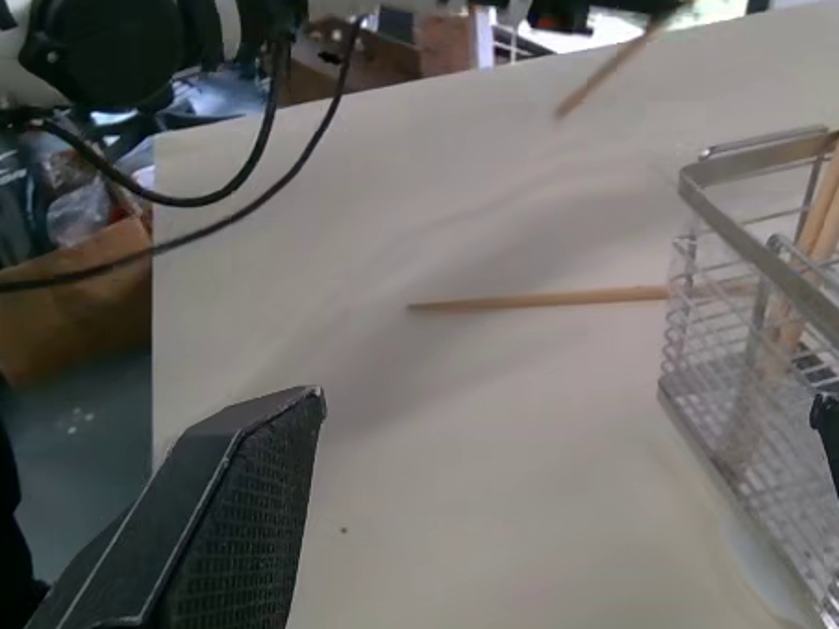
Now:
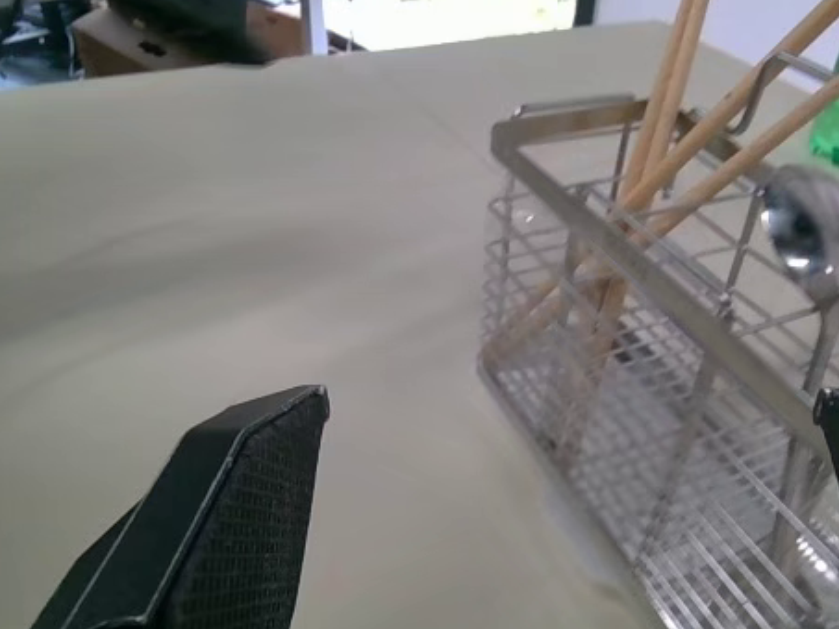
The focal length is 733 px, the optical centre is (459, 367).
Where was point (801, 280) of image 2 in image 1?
out of view
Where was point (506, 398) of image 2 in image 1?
[685, 424]
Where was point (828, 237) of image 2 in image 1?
out of view
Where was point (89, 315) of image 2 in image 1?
[297, 335]
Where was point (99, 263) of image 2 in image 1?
[302, 285]
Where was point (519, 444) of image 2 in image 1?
[698, 471]
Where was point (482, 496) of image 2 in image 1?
[662, 522]
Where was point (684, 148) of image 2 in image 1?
out of view
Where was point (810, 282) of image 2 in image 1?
out of view
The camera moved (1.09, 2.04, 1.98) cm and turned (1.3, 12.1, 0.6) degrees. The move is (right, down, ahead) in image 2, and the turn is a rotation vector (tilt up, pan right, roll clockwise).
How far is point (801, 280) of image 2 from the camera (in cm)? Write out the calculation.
Match in image 1: out of view, so can't triangulate
Estimated depth ≈ 21.5 cm
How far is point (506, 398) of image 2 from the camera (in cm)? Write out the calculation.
Match in image 1: (685, 424)
Lens distortion: small
With the camera's turn undone = (685, 424) rotated by (-1.3, -12.1, -0.6) degrees = (524, 437)
Disparity in y = 437 - 398 = 39 px
Pixels from centre = 437 - 367 = 70 px
Depth = (focal length × move down - pixels from centre × move ahead) / disparity = (733 × 2.04 - 70 × 1.98) / 39 = (1495.32 - 138.6) / 39 = 1356.72 / 39 = 34.8 cm
